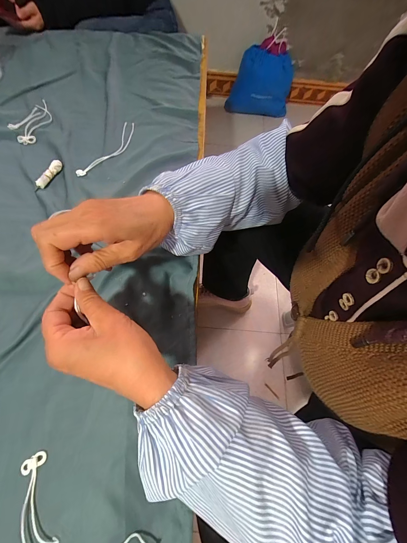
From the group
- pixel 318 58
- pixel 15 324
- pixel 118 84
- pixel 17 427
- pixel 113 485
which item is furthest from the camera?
pixel 318 58

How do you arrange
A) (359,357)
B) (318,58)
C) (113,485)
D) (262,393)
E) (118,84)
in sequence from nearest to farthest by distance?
(359,357)
(113,485)
(118,84)
(262,393)
(318,58)

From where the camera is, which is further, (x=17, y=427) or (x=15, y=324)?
(x=15, y=324)

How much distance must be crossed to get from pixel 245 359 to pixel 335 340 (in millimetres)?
597

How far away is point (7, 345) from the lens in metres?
0.317

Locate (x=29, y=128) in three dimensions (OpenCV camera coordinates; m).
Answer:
(-0.380, -0.313, 0.525)

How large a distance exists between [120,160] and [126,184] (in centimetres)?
7.6

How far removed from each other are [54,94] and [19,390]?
27.60 inches

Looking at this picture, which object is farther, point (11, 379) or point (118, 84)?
point (118, 84)

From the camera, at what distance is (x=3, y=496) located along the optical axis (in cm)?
25.0

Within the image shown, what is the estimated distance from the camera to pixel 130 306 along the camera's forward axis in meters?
0.340

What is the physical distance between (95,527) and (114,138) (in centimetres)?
62.3

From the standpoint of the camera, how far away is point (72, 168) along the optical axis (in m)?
0.473

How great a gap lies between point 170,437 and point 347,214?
0.250m

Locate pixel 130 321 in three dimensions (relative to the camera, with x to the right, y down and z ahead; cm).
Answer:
(-6.4, 4.4, 21.0)

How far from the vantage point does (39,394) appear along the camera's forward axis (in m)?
0.289

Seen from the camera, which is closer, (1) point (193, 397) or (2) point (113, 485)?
(1) point (193, 397)

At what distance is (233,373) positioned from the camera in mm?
787

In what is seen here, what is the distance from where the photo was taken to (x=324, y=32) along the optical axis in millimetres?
1216

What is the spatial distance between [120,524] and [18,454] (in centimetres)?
13.5

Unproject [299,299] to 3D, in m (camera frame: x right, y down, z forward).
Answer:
(0.126, 0.037, 0.314)

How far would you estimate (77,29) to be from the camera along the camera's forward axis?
784mm

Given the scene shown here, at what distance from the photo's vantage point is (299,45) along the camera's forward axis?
1.255 meters
